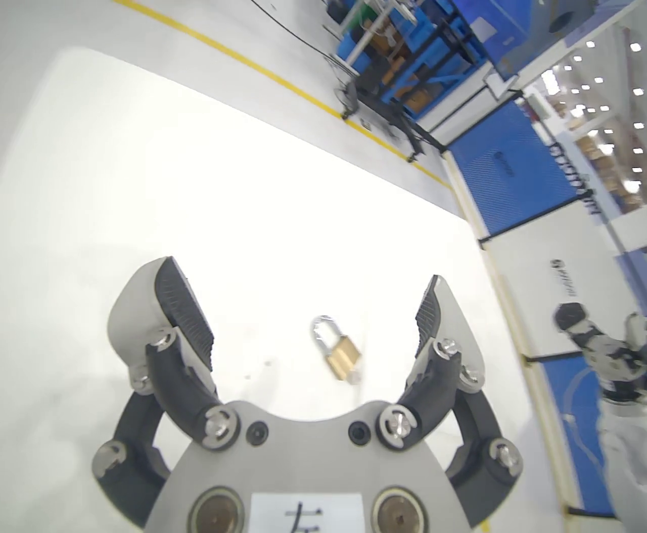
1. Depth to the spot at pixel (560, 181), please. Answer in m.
2.42 m
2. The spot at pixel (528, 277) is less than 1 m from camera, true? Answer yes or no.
No
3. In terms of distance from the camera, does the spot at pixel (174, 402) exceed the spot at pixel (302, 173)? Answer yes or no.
No
